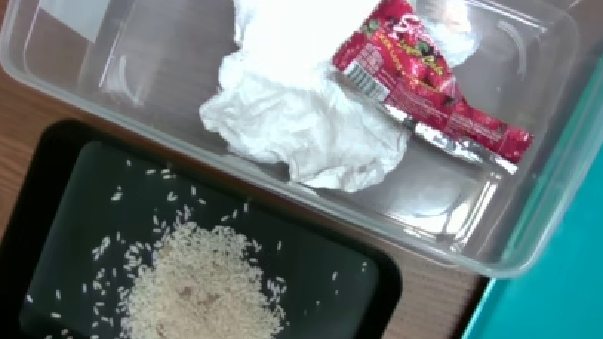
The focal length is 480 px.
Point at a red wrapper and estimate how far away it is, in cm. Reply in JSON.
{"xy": [390, 59], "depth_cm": 31.3}
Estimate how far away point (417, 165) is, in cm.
34.2
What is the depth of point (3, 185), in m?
0.386
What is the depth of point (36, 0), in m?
0.278
